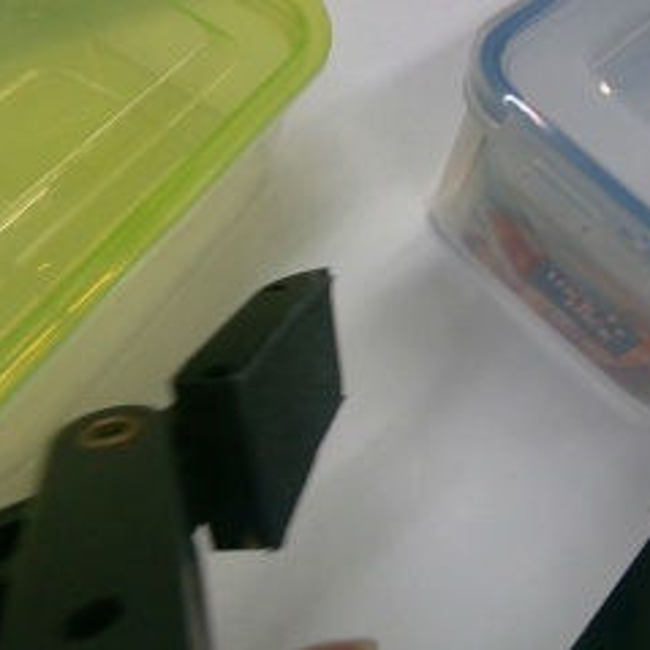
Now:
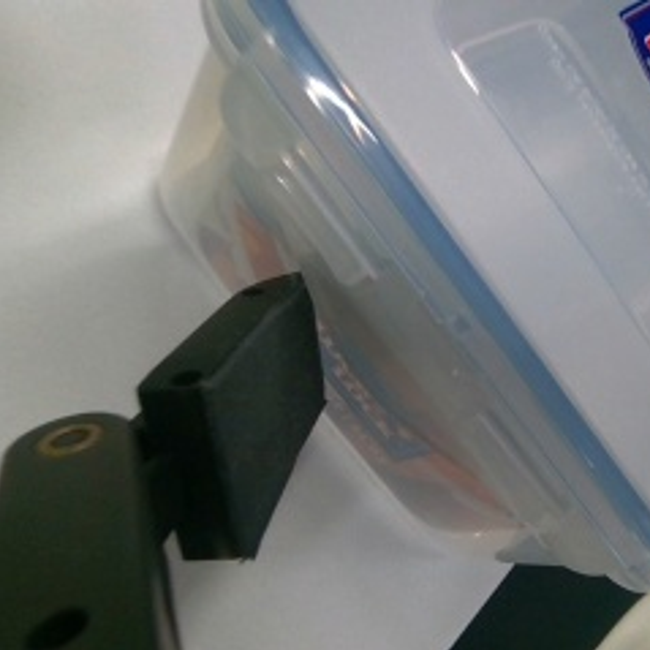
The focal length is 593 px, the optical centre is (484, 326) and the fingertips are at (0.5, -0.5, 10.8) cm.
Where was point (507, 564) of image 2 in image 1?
out of view
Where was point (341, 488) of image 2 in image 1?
[579, 391]
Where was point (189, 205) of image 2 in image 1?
[453, 221]
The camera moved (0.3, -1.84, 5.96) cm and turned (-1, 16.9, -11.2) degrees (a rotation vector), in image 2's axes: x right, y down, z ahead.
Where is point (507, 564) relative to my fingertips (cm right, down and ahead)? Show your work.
Match in image 1: out of view, so can't triangulate
Depth ~ 15.1 cm
Right of the camera = (x - centre x) * depth / focal length = (507 - 484) * 15.1 / 593 = 0.6 cm
Down from the camera = (y - centre y) * depth / focal length = (564 - 326) * 15.1 / 593 = 6.1 cm
Offset = (right, down, depth) - fingertips = (0.6, 6.1, 15.1) - (0.5, -0.5, 10.8) = (0.1, 6.6, 4.3) cm
Between the fingers? no
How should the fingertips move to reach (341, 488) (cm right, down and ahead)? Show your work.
Match in image 1: (579, 391)
Lens distortion: small
With the camera's turn undone = (579, 391) rotated by (1, -16.9, 11.2) degrees = (390, 381)
Shift in y = 381 - 488 = -107 px
Pixels from centre = 381 - 326 = 55 px
Depth = (focal length * move down - pixels from centre * move ahead) / shift = (593 * (-1.84) - 55 * 5.96) / (-107) = (-1091.12 - 327.8) / (-107) = -1418.92 / (-107) = 13.3 cm
Right of the camera = (x - centre x) * depth / focal length = (341 - 484) * 13.3 / 593 = -3.2 cm
Down from the camera = (y - centre y) * depth / focal length = (488 - 326) * 13.3 / 593 = 3.6 cm
Offset = (right, down, depth) - fingertips = (-3.2, 3.6, 13.3) - (0.5, -0.5, 10.8) = (-3.7, 4.1, 2.5) cm
Between the fingers? no
